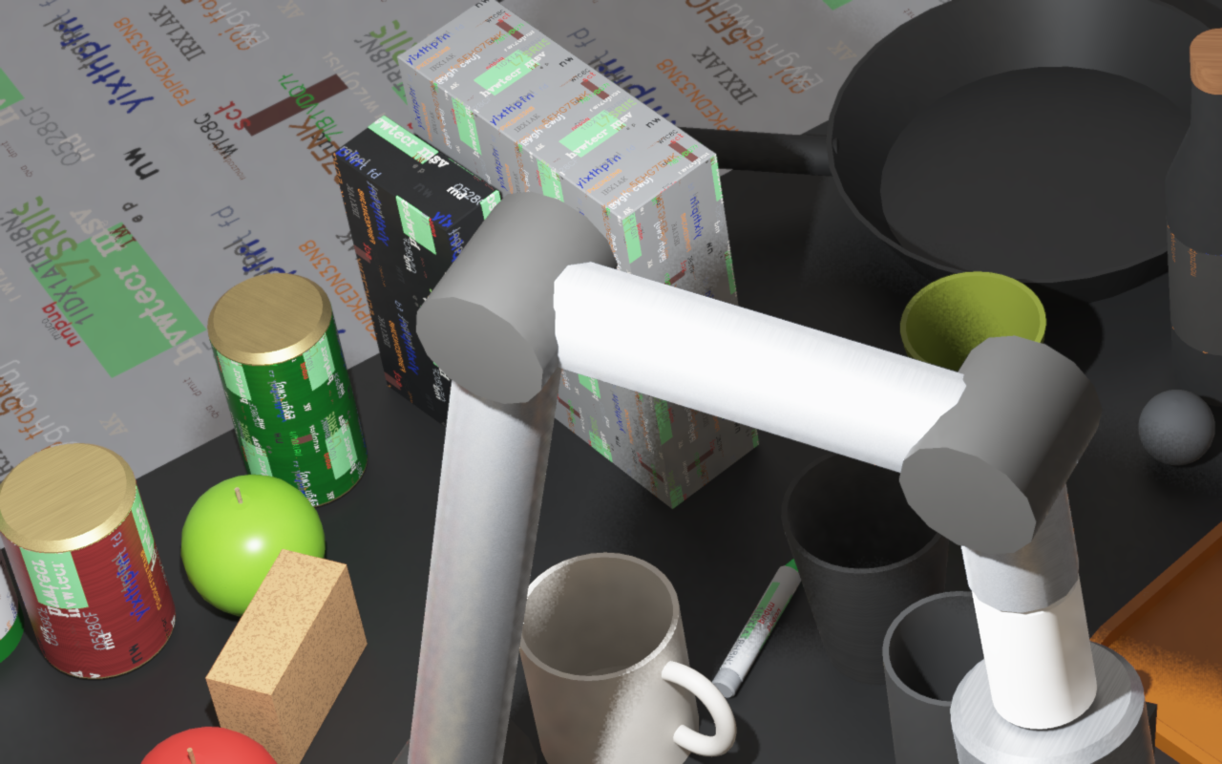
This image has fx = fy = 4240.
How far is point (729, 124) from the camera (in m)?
3.678
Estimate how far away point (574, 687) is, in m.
2.070
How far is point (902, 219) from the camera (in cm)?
237.3
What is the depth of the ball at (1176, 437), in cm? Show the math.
Real span ≈ 3.9 cm
Endpoints: (1176, 390), (1176, 464)
Span in the image = 464 - 390 = 74 px
Depth = focal length × real span / span in the image = 4240 × 3.9 / 74 = 223.5 cm
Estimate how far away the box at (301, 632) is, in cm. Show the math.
Real span ≈ 9.9 cm
Endpoints: (244, 734), (341, 564)
Span in the image = √((341 - 244)² + (734 - 564)²) = 196 px
Depth = focal length × real span / span in the image = 4240 × 9.9 / 196 = 214.2 cm
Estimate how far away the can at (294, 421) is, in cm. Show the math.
Real span ≈ 13.2 cm
Endpoints: (258, 276), (316, 505)
Span in the image = √((316 - 258)² + (505 - 276)²) = 236 px
Depth = focal length × real span / span in the image = 4240 × 13.2 / 236 = 237.2 cm
